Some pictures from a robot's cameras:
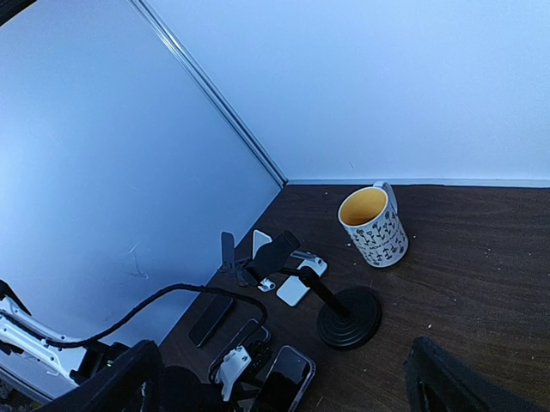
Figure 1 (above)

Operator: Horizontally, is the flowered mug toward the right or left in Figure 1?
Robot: Right
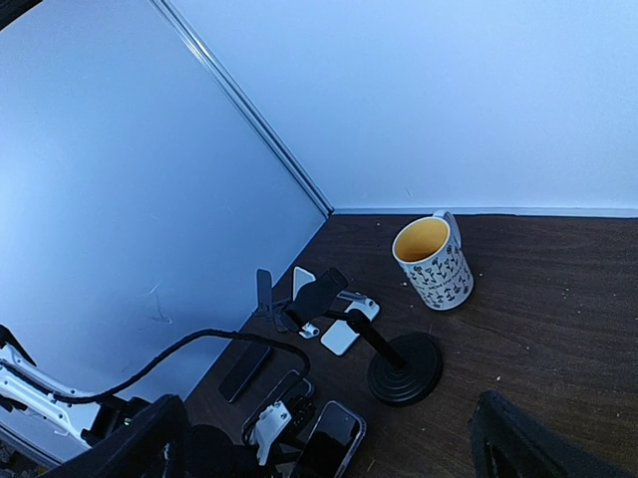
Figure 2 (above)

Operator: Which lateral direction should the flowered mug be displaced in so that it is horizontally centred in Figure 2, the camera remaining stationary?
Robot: Left
